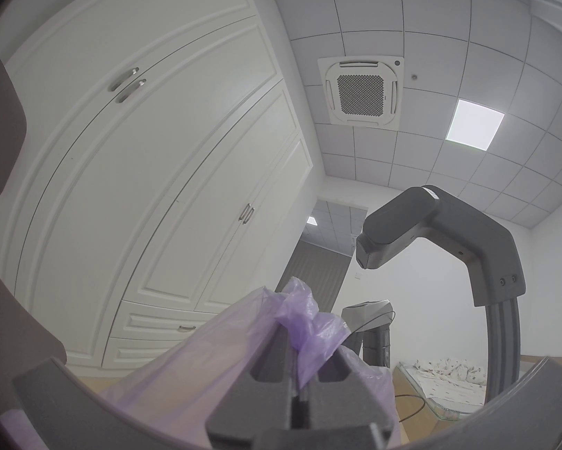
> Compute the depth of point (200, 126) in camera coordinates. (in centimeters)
63.2 centimeters
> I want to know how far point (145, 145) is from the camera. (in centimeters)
49.0 centimeters
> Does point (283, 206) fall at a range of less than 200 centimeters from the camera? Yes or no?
Yes
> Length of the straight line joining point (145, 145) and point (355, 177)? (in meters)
3.128 meters
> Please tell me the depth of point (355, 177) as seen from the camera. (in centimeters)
299.7 centimeters
